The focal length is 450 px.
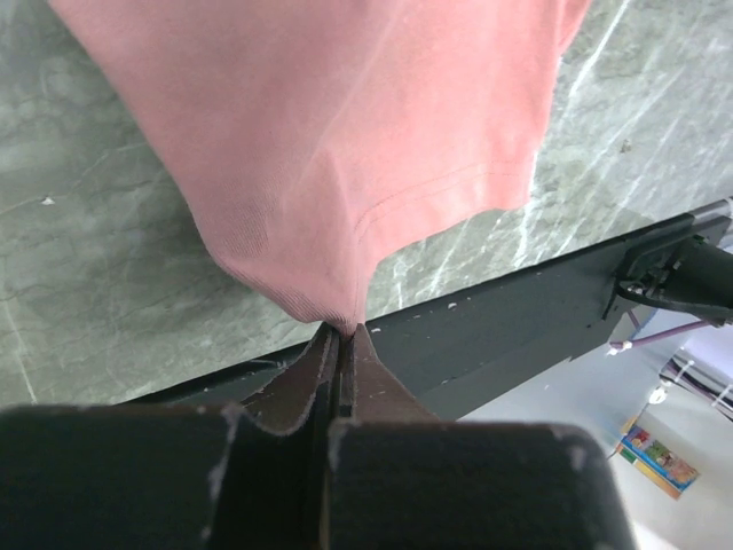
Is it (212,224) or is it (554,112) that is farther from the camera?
(554,112)

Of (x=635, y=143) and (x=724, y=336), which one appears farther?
(x=724, y=336)

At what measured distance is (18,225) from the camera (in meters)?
0.116

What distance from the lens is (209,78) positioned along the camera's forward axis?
0.121 m

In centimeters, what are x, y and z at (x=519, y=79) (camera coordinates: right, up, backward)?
(6.3, 8.1, -18.3)

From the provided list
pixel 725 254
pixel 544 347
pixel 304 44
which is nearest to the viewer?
pixel 304 44

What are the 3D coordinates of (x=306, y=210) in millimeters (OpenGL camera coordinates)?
(-20, 23, -150)

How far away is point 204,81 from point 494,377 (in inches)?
11.09

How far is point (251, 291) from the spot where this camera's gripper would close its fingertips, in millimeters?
45

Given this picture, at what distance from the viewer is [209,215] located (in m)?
0.134

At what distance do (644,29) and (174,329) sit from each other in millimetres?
263

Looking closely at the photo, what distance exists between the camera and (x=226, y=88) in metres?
0.125

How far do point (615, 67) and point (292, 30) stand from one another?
184mm

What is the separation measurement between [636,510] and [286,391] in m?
1.026

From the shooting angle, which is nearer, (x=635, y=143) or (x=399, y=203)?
(x=399, y=203)

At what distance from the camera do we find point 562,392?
0.452m

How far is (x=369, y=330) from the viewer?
223mm

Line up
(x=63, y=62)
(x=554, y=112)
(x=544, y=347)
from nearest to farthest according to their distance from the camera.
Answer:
1. (x=63, y=62)
2. (x=554, y=112)
3. (x=544, y=347)

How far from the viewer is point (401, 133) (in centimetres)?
17.1

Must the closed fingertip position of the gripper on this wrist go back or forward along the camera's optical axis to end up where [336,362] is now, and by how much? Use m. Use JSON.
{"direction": "back", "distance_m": 0.042}

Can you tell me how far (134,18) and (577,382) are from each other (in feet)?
1.589

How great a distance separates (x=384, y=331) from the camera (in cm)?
22.9

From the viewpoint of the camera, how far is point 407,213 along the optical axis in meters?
0.193

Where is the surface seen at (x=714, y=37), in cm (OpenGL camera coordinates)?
(21.0, 14.5, -26.7)

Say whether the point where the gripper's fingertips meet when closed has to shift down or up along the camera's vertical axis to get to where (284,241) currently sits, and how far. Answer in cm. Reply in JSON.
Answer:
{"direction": "up", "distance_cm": 3.0}

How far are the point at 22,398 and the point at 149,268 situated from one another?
0.057m

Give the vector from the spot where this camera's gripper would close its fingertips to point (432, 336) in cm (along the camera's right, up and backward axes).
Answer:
(4.4, -1.6, -10.6)
